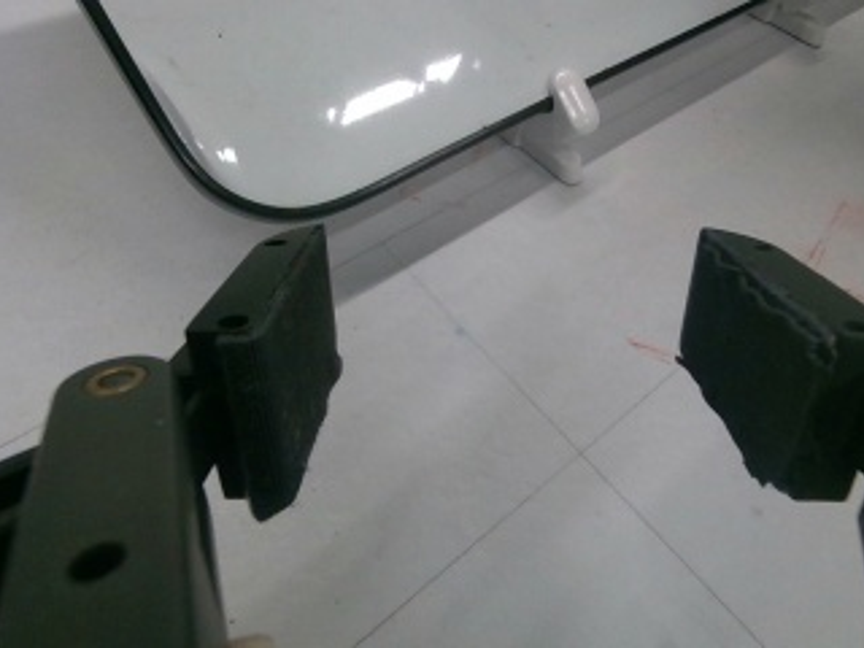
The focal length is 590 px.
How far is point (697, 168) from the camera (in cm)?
22.8
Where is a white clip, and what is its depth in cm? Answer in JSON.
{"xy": [549, 133], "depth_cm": 20.3}
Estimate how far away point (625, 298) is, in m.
0.188
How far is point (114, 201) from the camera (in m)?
0.195
